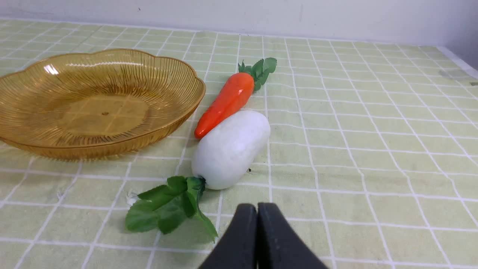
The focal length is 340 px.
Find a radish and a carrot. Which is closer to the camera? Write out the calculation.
Radish: pixel (229, 147), depth ≈ 31.4 cm
Carrot: pixel (244, 82), depth ≈ 45.5 cm
Compare the depths: 31.4 < 45.5
Answer: radish
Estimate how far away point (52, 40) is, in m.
0.633
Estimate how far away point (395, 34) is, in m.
0.725
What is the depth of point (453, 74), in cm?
59.9
